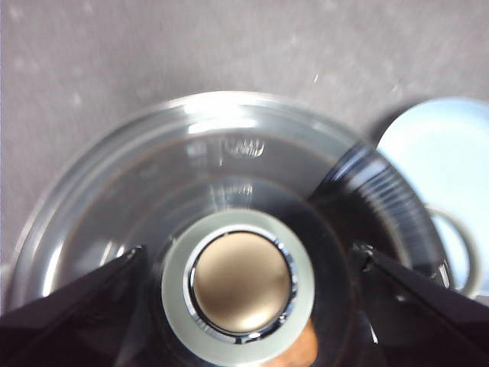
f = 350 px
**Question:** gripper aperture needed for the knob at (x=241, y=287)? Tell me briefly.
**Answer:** The knob at (x=241, y=287) is approximately 39 mm in width.

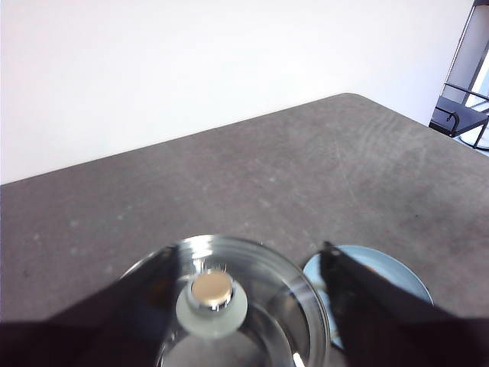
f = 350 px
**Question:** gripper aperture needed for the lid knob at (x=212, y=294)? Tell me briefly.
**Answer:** The lid knob at (x=212, y=294) is approximately 38 mm in width.

